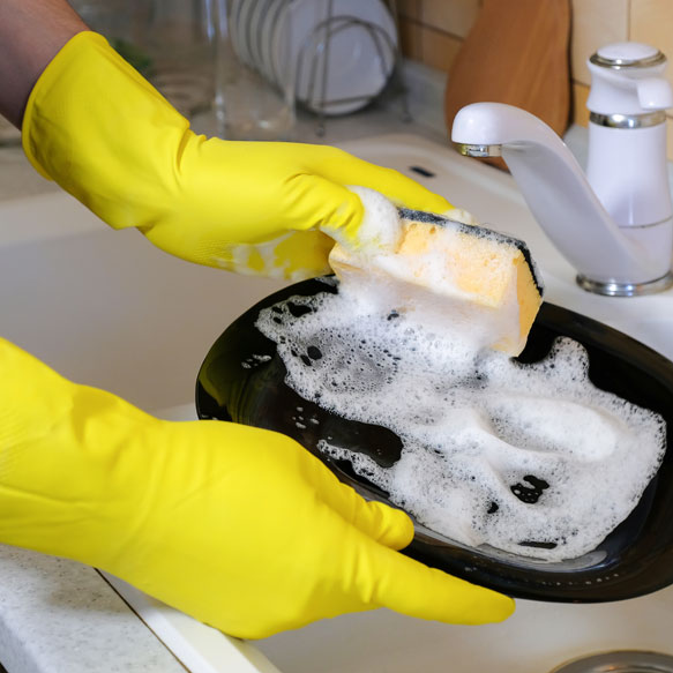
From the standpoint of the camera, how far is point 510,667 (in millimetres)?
745

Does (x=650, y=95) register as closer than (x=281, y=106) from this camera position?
Yes

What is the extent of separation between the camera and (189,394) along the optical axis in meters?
1.13

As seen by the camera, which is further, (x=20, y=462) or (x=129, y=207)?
(x=129, y=207)

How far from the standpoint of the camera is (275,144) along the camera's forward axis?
0.83m

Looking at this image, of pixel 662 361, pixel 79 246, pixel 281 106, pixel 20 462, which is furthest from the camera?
pixel 281 106

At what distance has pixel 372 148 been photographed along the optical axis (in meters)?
1.31

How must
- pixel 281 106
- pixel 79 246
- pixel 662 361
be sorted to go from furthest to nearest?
pixel 281 106, pixel 79 246, pixel 662 361

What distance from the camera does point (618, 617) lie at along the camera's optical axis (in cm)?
80

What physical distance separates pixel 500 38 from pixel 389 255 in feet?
1.72

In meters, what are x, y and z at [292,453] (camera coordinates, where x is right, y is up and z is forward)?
(-0.02, -0.06, 0.57)

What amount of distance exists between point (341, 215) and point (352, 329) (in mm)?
115

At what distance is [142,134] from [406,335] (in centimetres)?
25

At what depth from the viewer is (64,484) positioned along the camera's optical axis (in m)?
0.53

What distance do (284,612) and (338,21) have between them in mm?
1024

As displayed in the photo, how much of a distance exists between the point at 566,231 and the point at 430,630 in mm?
357

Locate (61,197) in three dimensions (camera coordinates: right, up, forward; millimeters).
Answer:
(-312, 157, 1209)

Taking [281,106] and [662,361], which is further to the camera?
[281,106]

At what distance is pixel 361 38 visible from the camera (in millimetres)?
1417

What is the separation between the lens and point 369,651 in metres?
0.74

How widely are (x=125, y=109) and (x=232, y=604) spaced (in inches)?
16.8

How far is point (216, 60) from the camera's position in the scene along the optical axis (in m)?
1.42

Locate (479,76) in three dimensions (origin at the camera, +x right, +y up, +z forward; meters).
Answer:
(0.16, 0.30, 1.23)
